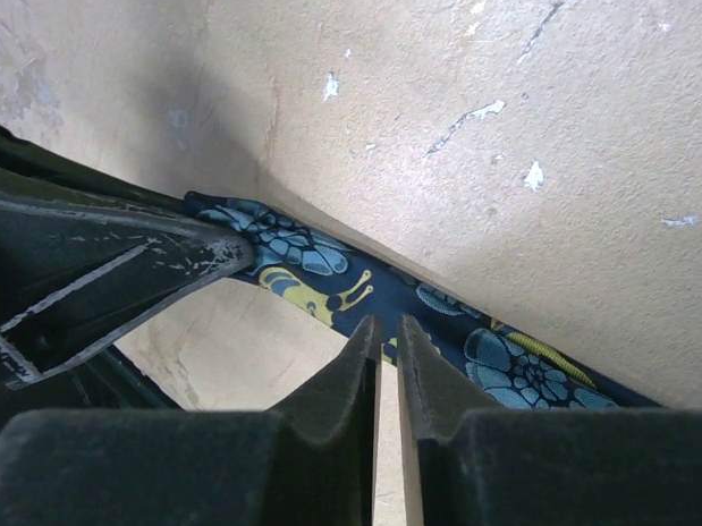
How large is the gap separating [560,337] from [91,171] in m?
0.160

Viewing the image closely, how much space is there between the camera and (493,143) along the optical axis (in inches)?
5.22

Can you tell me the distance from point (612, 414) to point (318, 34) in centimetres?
15.0

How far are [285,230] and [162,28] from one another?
0.093 meters

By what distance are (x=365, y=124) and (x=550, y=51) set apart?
2.34 inches

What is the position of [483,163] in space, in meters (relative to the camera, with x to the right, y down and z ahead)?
(0.038, -0.028, 0.137)

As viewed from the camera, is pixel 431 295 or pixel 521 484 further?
pixel 431 295

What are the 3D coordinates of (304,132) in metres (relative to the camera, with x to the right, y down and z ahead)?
(-0.016, -0.045, 0.173)

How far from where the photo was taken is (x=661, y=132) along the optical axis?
0.107 m

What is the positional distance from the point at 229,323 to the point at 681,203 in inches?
7.74

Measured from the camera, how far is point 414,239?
16.0 cm

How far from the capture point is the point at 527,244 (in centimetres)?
13.6

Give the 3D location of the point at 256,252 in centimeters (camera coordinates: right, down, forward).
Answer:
(-3.5, -0.4, 18.9)

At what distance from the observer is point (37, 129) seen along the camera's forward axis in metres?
0.291

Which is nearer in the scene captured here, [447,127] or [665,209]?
[665,209]

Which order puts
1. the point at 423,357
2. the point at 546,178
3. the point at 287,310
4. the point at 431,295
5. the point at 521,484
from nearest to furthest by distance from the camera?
the point at 521,484 → the point at 423,357 → the point at 546,178 → the point at 431,295 → the point at 287,310

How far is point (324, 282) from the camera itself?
0.581 ft

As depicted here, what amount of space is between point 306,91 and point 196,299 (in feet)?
0.437

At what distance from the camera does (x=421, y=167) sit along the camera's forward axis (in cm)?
14.9

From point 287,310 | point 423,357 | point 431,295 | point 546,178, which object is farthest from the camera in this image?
point 287,310

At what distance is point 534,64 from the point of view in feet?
0.391

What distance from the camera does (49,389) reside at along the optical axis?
1.092 ft

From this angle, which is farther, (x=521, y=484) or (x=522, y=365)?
(x=522, y=365)
